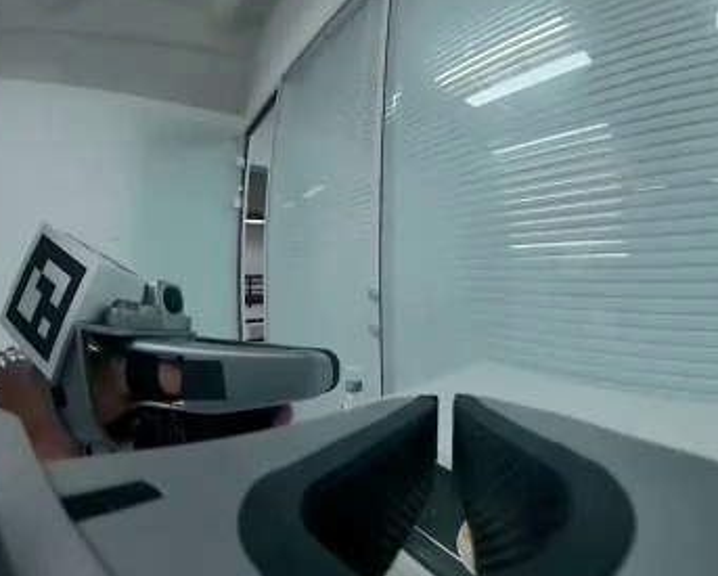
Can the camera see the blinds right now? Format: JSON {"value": true}
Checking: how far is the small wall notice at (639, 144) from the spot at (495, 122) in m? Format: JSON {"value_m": null}
